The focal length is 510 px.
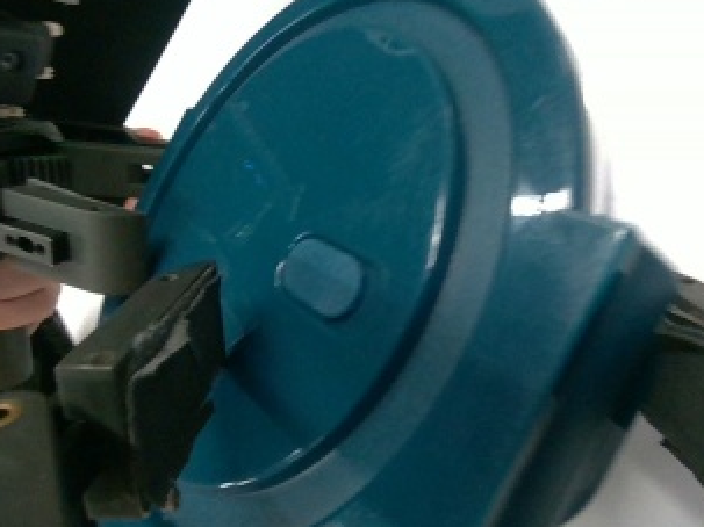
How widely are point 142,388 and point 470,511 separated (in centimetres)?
4.6

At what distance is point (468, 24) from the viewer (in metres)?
0.093

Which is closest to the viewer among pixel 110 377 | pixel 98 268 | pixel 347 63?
pixel 110 377

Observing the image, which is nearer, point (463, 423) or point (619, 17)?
point (463, 423)

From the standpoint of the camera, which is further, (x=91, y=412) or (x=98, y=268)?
(x=98, y=268)

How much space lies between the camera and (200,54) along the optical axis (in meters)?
0.376

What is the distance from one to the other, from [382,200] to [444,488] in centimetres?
4.9

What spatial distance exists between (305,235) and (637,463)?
0.091 meters

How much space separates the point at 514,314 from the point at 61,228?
122 mm

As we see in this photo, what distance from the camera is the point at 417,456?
0.240 ft

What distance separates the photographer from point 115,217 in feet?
0.433

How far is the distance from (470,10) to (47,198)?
0.383 feet

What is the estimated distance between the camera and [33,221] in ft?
0.462

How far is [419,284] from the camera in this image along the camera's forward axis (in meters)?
0.080

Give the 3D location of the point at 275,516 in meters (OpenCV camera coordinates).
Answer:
(-0.013, 0.044, 0.088)

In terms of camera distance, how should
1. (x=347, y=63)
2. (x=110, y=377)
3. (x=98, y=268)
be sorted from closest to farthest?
(x=110, y=377) < (x=347, y=63) < (x=98, y=268)

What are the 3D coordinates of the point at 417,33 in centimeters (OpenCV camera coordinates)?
(1.3, -4.7, 10.2)

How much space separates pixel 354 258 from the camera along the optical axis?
0.091 metres

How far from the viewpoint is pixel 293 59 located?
5.06 inches

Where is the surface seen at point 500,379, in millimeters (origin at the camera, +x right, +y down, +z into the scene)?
(20, 16, 68)

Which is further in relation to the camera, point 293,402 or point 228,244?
point 228,244

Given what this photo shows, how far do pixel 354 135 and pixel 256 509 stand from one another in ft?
0.242

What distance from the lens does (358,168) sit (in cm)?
9.9
